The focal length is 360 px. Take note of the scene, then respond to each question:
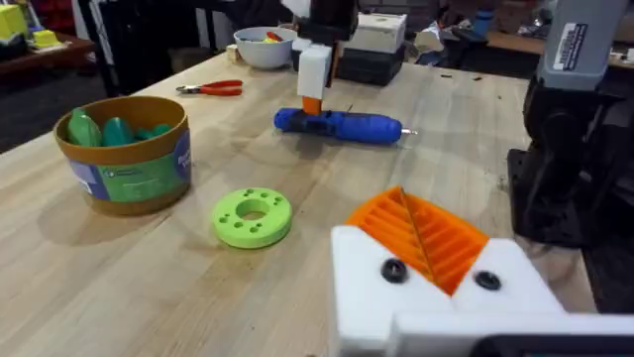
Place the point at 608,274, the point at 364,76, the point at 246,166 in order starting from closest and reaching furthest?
the point at 246,166, the point at 364,76, the point at 608,274

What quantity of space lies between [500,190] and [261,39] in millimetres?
668

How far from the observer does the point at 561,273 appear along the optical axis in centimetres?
37.3

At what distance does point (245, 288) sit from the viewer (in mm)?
346

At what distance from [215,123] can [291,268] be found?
0.357m

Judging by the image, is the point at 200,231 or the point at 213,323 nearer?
the point at 213,323

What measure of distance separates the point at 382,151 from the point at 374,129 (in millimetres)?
38

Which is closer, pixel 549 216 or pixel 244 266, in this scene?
pixel 244 266

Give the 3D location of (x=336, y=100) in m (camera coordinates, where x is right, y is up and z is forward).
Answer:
(0.045, 0.164, 0.724)

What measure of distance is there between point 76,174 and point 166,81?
0.447 metres

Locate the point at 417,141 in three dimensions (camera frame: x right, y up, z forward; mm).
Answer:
(170, 67, 592)

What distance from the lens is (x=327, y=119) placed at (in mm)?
570

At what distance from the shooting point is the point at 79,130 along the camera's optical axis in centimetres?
40.8

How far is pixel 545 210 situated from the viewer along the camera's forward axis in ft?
1.381

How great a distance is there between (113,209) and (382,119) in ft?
1.269

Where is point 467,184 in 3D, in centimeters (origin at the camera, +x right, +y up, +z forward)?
(21.0, -0.4, 49.5)

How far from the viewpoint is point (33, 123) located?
2525 millimetres

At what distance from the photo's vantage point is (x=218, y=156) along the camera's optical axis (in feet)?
1.773

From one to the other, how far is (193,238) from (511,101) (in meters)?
0.675

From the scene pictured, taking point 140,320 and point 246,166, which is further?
point 246,166

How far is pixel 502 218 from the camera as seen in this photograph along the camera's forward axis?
441 mm

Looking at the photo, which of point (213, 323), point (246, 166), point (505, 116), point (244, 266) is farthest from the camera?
point (505, 116)

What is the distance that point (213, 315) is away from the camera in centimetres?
32.1
